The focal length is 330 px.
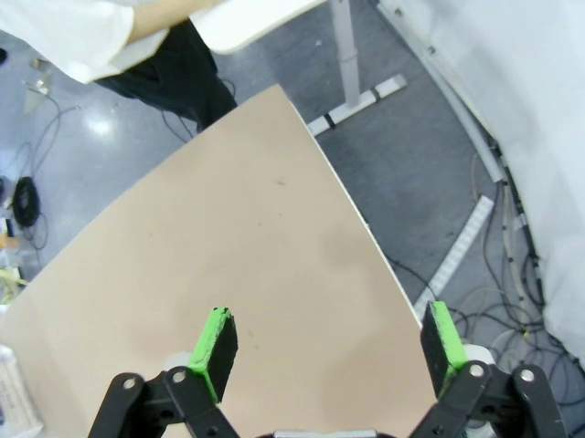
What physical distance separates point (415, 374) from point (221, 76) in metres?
1.41

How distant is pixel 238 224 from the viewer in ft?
1.49

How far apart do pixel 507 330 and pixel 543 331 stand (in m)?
0.19

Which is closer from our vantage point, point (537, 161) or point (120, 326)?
point (120, 326)

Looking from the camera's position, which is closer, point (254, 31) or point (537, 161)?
point (254, 31)

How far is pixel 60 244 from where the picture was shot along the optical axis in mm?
1566

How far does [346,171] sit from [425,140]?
340mm

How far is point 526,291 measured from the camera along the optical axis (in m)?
1.10

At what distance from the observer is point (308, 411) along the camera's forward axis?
0.43 m

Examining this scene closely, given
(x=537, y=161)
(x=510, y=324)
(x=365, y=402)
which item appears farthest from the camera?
(x=510, y=324)

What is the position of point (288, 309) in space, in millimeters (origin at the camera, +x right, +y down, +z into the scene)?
(-12, 114, 437)

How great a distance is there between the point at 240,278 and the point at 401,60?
121.8cm

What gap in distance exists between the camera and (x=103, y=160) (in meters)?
1.51

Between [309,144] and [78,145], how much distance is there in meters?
1.74

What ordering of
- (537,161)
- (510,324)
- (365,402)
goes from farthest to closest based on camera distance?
(510,324), (537,161), (365,402)

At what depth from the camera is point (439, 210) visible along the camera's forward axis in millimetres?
1190

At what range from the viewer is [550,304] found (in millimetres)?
1061

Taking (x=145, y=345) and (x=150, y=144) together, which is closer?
(x=145, y=345)

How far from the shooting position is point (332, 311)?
42.5 centimetres

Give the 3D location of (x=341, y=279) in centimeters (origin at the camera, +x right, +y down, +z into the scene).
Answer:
(5.7, 7.0, 42.4)

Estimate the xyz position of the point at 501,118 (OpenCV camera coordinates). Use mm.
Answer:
(685, -361, 930)

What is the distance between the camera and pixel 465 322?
45.10 inches

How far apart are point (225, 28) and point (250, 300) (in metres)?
0.42
